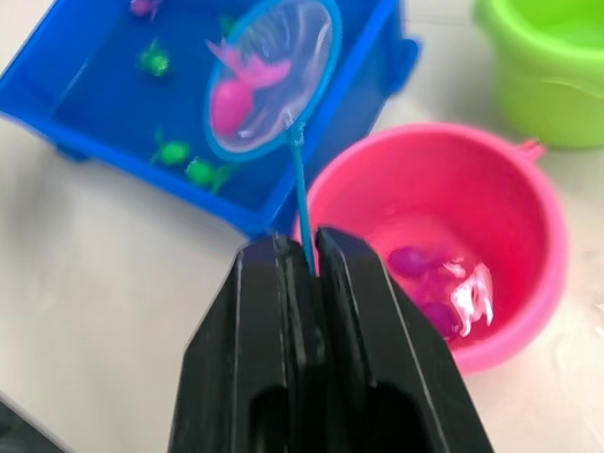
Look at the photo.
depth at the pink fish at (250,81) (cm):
20.0
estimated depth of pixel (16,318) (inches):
15.1
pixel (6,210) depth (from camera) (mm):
446
